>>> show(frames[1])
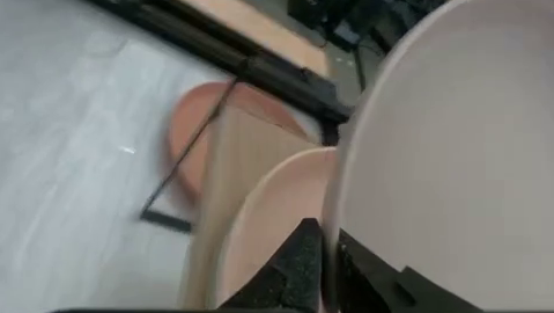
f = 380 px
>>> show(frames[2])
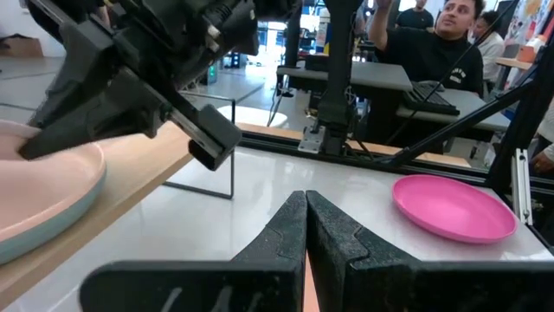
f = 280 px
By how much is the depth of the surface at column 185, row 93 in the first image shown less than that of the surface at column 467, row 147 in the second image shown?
50.2 cm.
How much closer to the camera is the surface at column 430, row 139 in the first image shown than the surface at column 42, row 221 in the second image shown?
3.3 cm.
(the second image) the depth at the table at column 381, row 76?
95.9 cm.
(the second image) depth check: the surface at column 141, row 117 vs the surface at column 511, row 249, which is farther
The surface at column 511, row 249.
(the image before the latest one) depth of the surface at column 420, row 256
13.3 cm.
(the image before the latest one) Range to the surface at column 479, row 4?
12.2 cm.
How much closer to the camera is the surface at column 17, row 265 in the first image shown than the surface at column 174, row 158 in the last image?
7.0 cm.
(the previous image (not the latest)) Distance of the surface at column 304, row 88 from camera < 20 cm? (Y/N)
N.
